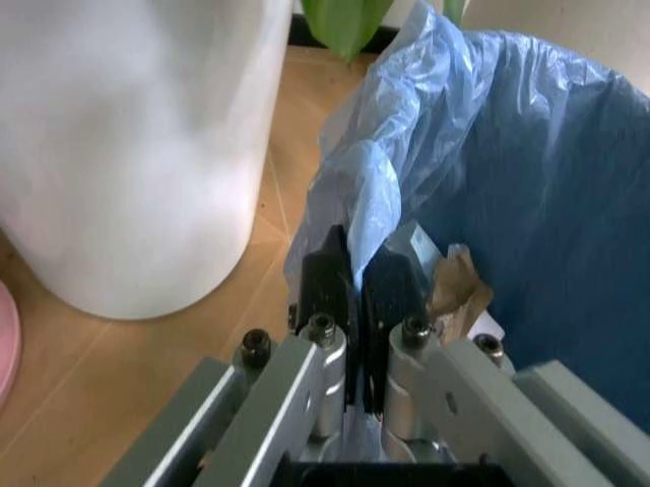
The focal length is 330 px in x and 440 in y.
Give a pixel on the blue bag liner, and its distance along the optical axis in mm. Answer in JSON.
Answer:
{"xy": [376, 193], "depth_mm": 112}

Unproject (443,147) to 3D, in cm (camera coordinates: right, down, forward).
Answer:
(6.4, -3.9, 17.7)

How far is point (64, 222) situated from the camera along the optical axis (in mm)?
324

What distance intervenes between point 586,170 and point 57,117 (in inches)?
14.29

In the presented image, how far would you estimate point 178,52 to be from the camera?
9.52 inches

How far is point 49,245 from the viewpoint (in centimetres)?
35.2

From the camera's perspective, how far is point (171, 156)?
298 millimetres

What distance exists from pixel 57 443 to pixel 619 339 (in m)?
0.544

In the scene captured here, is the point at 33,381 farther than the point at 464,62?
Yes

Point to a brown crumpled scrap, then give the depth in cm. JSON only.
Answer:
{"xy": [457, 289], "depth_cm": 27.2}

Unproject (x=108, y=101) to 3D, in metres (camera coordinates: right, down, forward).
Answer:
(-0.161, -0.080, 0.244)

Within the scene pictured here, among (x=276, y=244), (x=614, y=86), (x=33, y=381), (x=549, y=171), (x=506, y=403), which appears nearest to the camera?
(x=506, y=403)

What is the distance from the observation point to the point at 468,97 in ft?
0.509

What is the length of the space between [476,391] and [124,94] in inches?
10.79

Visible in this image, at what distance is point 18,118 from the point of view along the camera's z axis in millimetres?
247

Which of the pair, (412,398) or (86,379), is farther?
(86,379)

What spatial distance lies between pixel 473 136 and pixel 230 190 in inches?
11.03

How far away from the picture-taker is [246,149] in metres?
0.377

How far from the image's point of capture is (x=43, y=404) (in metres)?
0.393
